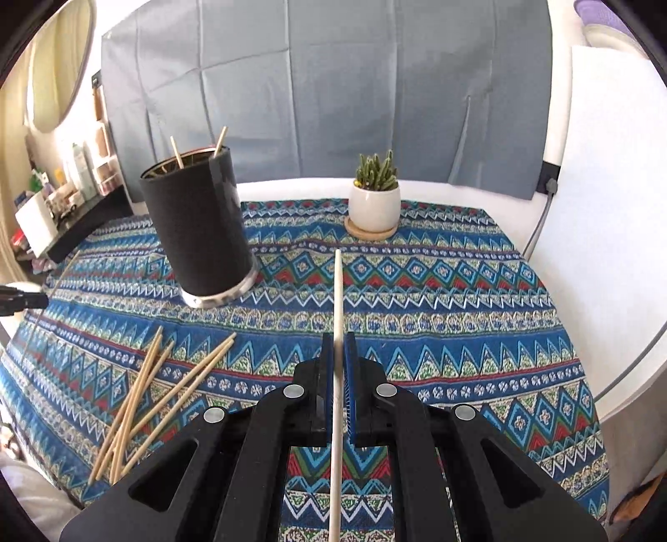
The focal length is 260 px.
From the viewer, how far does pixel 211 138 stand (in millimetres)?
488

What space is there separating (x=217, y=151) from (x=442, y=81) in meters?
0.45

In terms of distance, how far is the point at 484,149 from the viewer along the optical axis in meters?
0.45

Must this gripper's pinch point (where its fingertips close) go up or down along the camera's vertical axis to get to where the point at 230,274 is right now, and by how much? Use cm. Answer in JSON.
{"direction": "up", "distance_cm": 4.0}

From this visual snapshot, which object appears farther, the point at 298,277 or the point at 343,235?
the point at 343,235

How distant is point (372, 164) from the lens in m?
0.33

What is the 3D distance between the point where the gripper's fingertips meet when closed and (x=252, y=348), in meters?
0.14

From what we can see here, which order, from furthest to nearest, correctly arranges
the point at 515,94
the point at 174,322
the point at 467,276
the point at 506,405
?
the point at 515,94, the point at 467,276, the point at 174,322, the point at 506,405

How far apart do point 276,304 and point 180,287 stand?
0.14 metres

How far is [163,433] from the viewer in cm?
16.1

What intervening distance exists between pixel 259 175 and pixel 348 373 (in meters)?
0.57

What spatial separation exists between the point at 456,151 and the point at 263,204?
42.7cm

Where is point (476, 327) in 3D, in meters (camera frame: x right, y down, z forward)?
(0.157, 0.054, 0.246)

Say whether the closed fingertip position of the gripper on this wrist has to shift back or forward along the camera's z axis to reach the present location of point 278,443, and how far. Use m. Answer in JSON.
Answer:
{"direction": "back", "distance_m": 0.073}

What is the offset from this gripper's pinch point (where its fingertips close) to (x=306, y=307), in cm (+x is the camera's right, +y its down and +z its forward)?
(-2.9, -0.4, 14.6)

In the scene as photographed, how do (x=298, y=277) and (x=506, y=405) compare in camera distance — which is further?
(x=298, y=277)

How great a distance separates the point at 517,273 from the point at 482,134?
0.33 metres

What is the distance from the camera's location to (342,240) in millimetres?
375

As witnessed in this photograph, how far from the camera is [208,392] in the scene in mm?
199

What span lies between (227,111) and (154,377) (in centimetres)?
52.8

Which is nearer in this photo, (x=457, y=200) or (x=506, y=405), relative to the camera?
(x=506, y=405)

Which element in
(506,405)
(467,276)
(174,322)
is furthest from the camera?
(467,276)

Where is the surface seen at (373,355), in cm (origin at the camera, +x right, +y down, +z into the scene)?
(3.8, 7.2, 23.0)

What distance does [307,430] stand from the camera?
2.59 inches

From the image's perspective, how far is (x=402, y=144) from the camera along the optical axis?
47.6 centimetres

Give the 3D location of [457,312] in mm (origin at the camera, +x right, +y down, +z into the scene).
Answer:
(139, 39, 262)

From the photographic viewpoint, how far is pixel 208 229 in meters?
0.23
